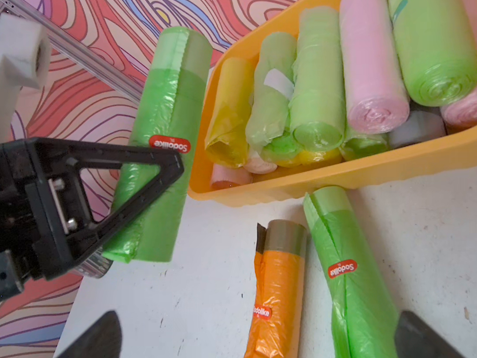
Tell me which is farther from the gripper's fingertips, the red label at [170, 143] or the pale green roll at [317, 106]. the pale green roll
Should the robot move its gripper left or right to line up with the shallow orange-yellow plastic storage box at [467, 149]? right
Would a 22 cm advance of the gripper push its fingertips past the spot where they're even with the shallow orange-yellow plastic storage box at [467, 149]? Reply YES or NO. YES
